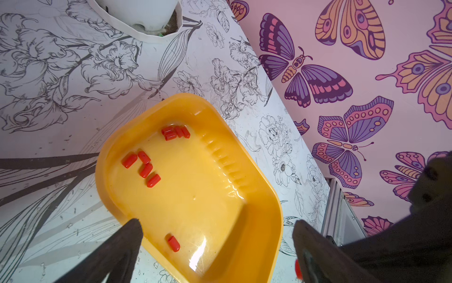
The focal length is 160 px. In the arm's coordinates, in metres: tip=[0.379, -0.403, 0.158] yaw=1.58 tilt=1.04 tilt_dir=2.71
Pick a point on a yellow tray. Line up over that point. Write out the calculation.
Yellow tray: pixel (195, 196)
Going straight down, the gripper lands at: (153, 222)
Offset right in the picture ≈ 0.058 m
Offset up in the picture ≈ 0.032 m
Picture right, in the arm's axes = (cos(yaw), sin(yaw)) = (cos(1.58), sin(1.58)) = (-0.009, 1.000)
Picture up, in the arm's axes = (-sin(yaw), cos(yaw)) = (-1.000, -0.009)
Move = offset right × picture right + offset up × picture up = 0.058 × (-0.009, 1.000) + 0.032 × (-1.000, -0.009) = (-0.033, 0.058) m
Goal = tip + move = (0.379, -0.403) + (-0.033, 0.058) = (0.346, -0.345) m
Length of the move = √((-0.033)² + 0.058²) = 0.067 m
Already lined up (within 0.02 m)? 0.067 ≥ 0.02, so no
